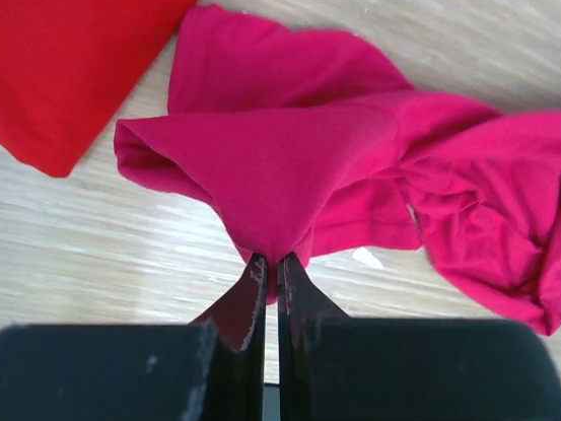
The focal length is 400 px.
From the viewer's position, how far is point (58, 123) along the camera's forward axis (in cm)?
23.7

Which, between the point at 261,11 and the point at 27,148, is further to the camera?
the point at 261,11

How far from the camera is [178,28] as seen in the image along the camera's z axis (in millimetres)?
257

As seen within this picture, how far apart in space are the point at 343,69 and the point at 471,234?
0.19 m

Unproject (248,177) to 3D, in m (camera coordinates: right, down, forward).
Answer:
(-0.014, -0.014, 0.172)

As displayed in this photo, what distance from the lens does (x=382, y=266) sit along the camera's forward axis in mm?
364

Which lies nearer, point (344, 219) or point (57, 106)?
point (57, 106)

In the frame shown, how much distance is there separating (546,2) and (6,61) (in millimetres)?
390

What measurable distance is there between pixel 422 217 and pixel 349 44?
0.16m

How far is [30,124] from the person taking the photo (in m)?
0.23

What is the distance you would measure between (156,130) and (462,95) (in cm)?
25.3

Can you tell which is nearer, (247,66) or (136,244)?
(247,66)

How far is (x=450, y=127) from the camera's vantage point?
0.31 metres

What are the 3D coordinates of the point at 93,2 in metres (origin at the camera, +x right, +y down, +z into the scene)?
(-0.105, -0.117, 0.223)

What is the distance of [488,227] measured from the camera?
13.84 inches

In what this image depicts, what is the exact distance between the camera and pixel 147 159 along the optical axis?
21.4cm

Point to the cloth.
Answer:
(294, 154)

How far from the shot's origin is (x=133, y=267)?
1.022 feet
